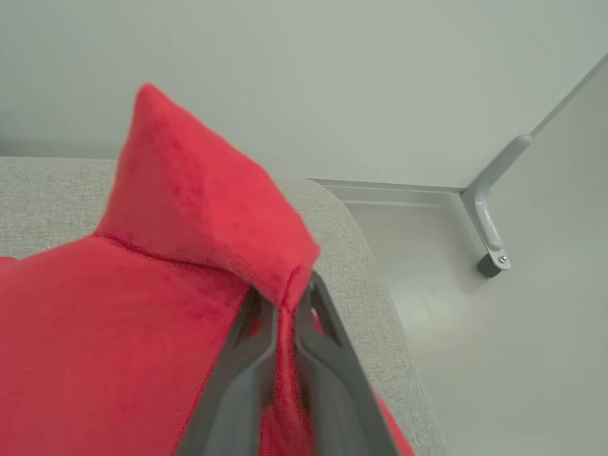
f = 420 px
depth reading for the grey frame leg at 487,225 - 952 mm
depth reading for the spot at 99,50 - 529 mm
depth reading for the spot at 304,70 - 632 mm
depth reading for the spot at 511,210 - 1106 mm
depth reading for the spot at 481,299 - 898 mm
